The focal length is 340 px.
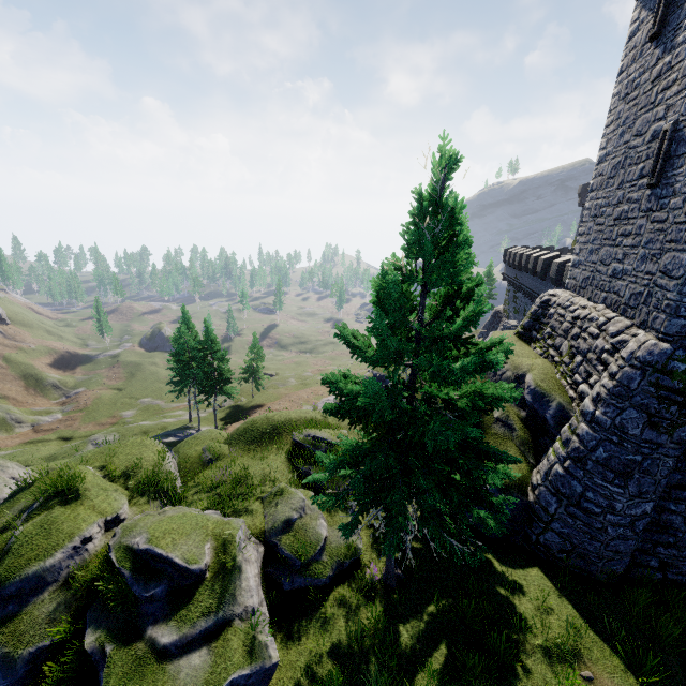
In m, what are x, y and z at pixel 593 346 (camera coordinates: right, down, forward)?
(9.85, 0.15, 13.49)

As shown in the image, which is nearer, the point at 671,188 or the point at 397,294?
the point at 397,294

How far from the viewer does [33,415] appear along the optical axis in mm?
56344

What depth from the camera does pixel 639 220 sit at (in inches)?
505

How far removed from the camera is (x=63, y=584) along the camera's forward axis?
32.2 ft

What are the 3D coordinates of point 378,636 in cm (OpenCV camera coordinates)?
(100, 819, 959)

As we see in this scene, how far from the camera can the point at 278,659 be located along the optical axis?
28.6 ft

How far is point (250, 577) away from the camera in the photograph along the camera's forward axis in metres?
9.89

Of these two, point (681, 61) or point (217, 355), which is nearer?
point (681, 61)

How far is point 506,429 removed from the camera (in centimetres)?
1552

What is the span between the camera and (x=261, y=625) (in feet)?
30.2

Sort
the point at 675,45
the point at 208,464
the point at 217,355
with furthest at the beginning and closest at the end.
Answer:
1. the point at 217,355
2. the point at 208,464
3. the point at 675,45

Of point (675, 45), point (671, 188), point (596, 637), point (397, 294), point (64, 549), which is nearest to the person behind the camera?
point (397, 294)

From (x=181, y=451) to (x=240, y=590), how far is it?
12.3m

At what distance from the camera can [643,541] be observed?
11461mm

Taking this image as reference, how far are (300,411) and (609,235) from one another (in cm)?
1783

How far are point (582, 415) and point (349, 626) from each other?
10082 millimetres

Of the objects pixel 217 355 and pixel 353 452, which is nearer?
pixel 353 452

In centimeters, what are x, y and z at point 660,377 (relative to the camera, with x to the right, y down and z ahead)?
(949, 104, 1024)

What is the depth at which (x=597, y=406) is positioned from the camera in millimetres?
11555

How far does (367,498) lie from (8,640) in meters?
9.63

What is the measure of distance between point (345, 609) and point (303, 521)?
2.90 meters

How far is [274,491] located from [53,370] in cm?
7885
